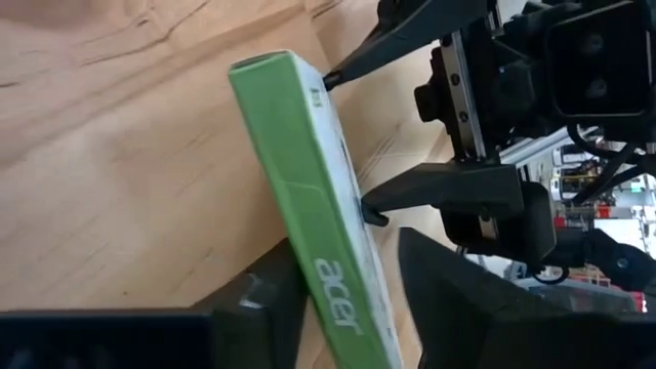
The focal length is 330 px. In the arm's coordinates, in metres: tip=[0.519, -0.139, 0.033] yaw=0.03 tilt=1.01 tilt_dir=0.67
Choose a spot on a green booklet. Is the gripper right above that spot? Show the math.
Green booklet: pixel (283, 97)
Spot straight below the gripper: (272, 246)
Offset right in the image ≈ -0.044 m (measured parallel to the ground, though from here the point appears right of the landing spot)
Offset up in the image ≈ 0.032 m
Image right, in the arm's axes = (cos(yaw), sin(yaw)) = (cos(0.03), sin(0.03)) = (1.000, 0.030)
Image up, in the arm's axes = (-sin(yaw), cos(yaw)) = (-0.030, 1.000)
Move = offset right × image right + offset up × image up = -0.044 × (1.000, 0.030) + 0.032 × (-0.030, 1.000) = (-0.045, 0.031) m
Goal = tip + move = (0.519, -0.139) + (-0.045, 0.031) = (0.474, -0.108) m
Distance to move = √((-0.045)² + 0.031²) = 0.055 m
Lined up (within 0.02 m)? 0.055 ≥ 0.02, so no
